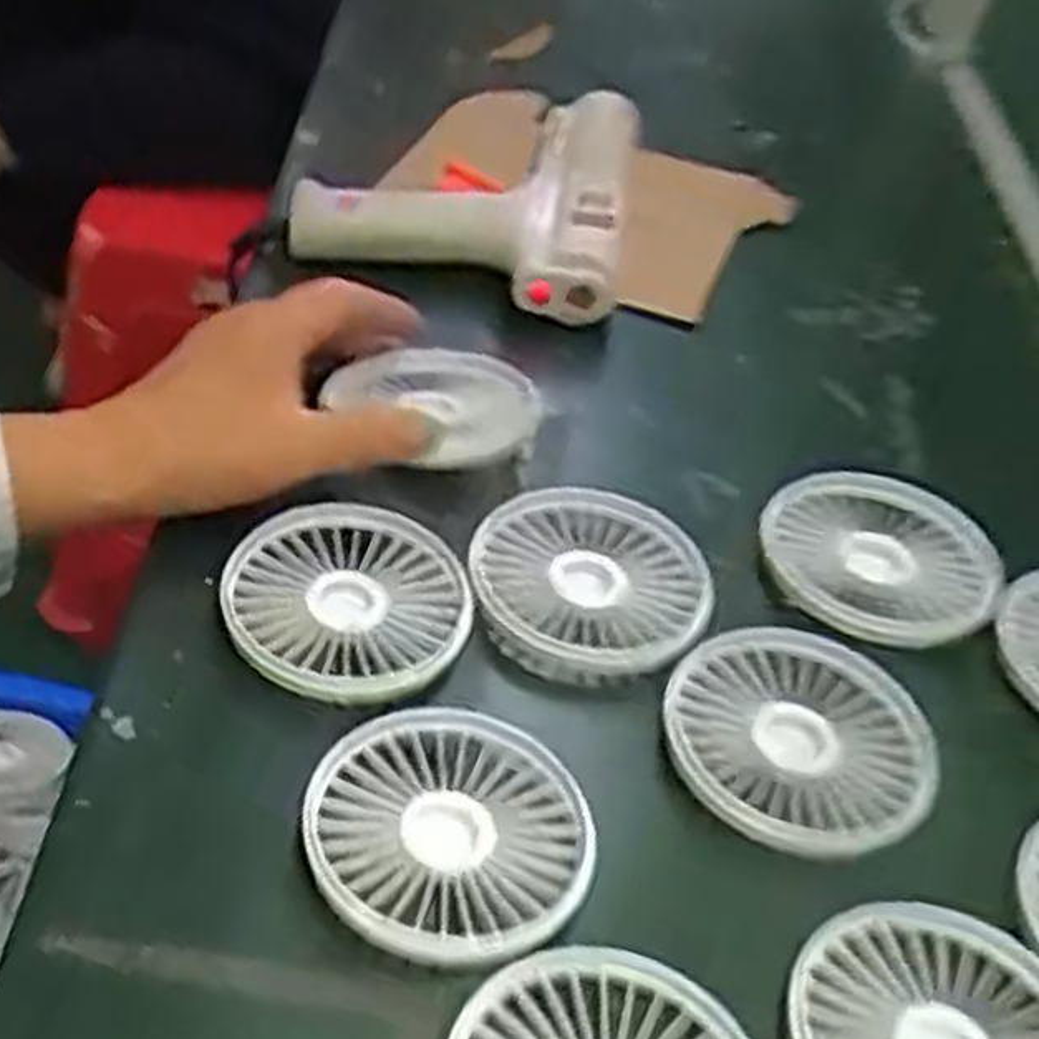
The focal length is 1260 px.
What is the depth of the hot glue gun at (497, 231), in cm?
66.7
